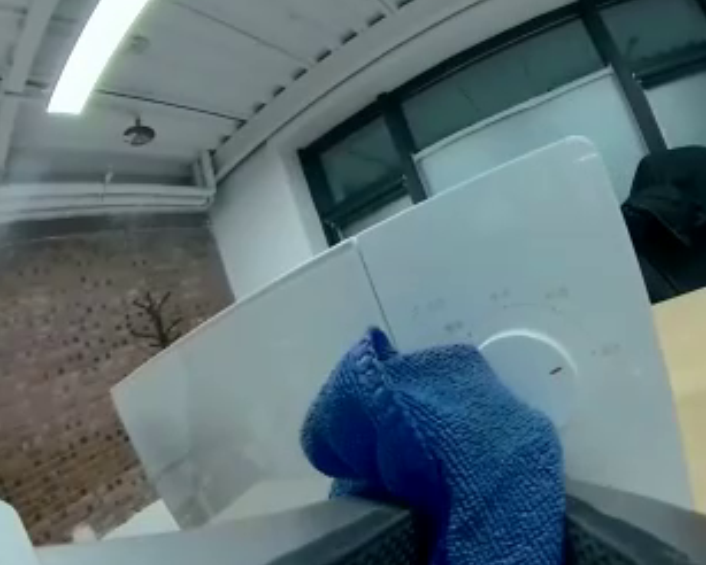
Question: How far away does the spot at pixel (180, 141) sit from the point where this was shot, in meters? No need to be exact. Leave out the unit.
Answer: 3.09

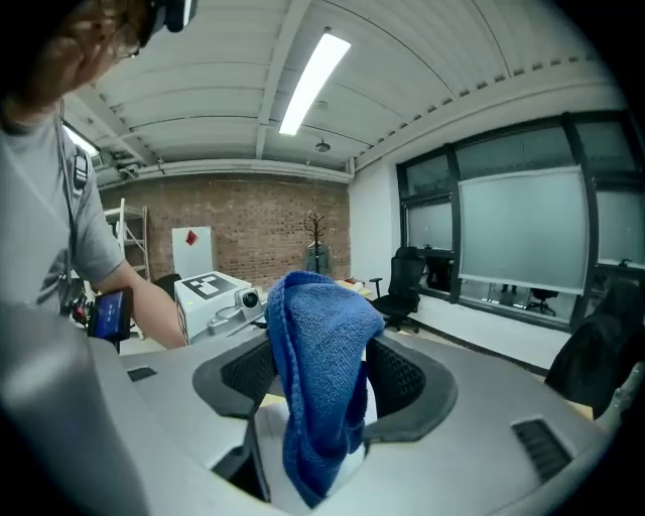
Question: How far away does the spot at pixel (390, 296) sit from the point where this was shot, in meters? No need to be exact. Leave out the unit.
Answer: 2.12

